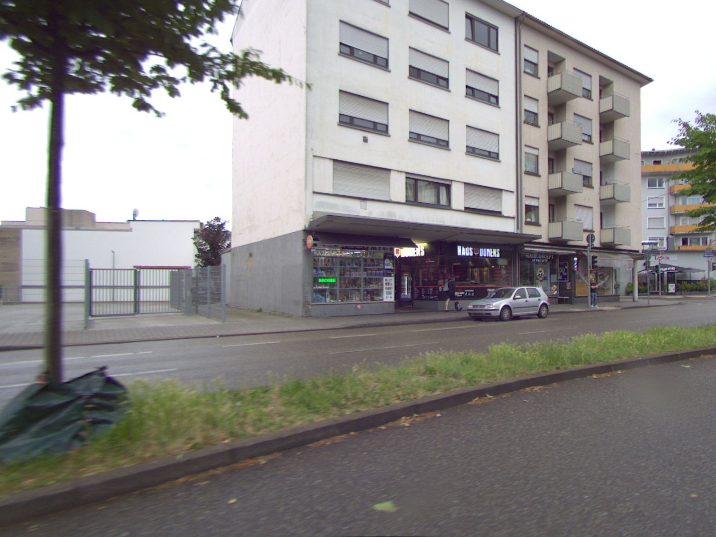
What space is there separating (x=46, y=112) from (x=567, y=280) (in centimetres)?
2920

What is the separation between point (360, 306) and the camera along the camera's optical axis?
1965 cm

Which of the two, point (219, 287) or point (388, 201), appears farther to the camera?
point (388, 201)

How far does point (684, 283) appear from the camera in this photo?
4261 centimetres

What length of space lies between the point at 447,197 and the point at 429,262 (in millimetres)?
5324

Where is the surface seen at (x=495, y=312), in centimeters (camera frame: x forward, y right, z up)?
(1776, 565, -173)

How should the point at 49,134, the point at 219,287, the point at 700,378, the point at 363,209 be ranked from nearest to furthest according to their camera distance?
1. the point at 49,134
2. the point at 700,378
3. the point at 219,287
4. the point at 363,209

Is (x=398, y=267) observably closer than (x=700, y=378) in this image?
No

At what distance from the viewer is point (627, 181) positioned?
103 feet

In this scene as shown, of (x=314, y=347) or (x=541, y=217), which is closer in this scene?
(x=314, y=347)

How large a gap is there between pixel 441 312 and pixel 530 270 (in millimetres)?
13843

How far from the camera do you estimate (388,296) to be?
803 inches

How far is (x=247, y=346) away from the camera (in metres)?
10.4

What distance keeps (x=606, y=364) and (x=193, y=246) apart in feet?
156

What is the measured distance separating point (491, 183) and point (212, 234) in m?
27.1

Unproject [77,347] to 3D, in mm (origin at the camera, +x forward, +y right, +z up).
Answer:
(10875, -6574, -1800)

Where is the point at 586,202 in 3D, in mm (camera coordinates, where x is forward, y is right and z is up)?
(28424, 15238, 4241)

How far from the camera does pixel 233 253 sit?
2670 cm

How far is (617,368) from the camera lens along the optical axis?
6790 mm

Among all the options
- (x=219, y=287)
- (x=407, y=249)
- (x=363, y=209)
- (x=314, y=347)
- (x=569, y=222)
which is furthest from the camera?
(x=569, y=222)

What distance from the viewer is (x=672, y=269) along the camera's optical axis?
4558 centimetres

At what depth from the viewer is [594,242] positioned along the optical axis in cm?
2886

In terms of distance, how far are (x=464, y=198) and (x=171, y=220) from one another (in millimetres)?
46530
